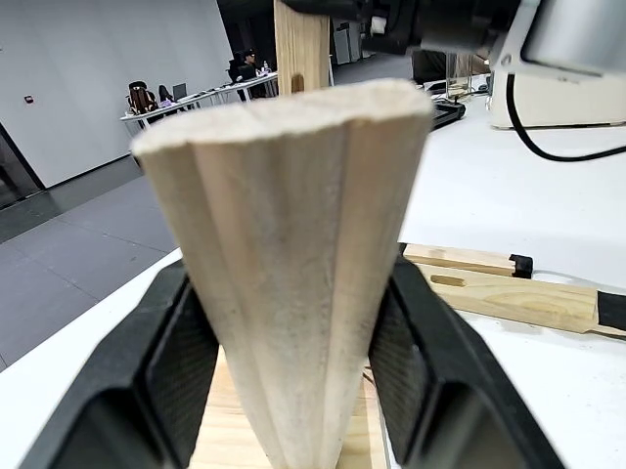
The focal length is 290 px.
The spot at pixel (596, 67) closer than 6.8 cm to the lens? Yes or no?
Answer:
No
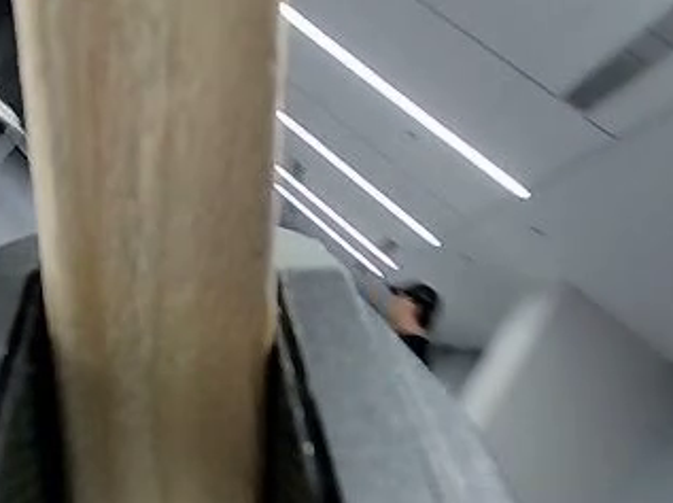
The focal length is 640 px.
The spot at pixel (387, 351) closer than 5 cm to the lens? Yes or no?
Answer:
No
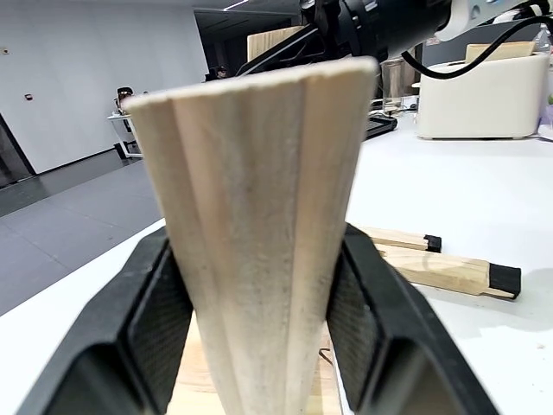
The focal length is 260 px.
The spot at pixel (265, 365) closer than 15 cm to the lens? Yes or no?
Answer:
Yes
